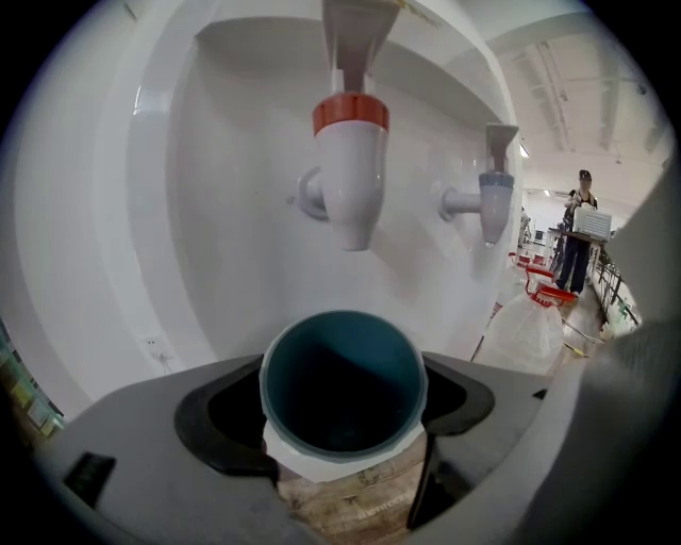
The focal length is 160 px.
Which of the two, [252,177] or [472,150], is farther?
[472,150]

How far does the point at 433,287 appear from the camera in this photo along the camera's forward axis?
5.65 inches

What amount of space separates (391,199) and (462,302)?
0.505 ft

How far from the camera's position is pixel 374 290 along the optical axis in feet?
0.40

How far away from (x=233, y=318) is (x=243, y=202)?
7.0cm

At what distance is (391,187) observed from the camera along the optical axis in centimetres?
10.3

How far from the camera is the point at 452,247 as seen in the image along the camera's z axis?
0.14 m

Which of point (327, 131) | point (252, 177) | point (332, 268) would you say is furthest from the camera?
point (332, 268)

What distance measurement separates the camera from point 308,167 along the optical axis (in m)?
0.08

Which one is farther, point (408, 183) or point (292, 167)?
point (408, 183)

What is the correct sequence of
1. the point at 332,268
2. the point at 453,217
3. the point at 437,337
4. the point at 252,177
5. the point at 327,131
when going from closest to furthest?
1. the point at 327,131
2. the point at 252,177
3. the point at 332,268
4. the point at 453,217
5. the point at 437,337

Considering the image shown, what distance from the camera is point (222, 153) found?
6.0 centimetres

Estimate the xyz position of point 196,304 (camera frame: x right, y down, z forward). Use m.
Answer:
(-0.087, 0.019, 0.075)

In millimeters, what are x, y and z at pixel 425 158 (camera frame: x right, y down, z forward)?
(66, -91, 103)

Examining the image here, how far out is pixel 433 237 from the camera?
12.7cm

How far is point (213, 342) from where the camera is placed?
0.09 m

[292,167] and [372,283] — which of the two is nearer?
[292,167]

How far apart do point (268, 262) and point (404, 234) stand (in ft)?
0.32

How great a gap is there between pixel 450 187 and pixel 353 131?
0.13 m

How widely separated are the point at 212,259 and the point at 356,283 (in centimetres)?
9.3

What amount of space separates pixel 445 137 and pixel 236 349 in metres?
0.24

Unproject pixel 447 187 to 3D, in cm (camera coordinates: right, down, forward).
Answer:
(9.3, -7.6, 11.8)

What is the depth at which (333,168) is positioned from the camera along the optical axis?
4.4cm
